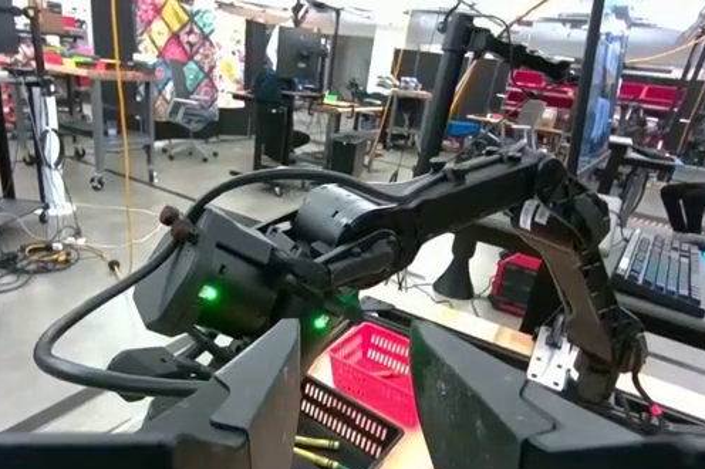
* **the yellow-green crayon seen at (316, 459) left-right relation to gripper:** Left
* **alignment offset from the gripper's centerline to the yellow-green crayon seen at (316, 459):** Left 0.4 inches and down 12.7 inches
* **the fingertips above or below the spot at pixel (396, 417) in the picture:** Above
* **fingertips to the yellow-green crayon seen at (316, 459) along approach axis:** 11.9 inches
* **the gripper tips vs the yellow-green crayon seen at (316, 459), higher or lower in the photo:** Higher
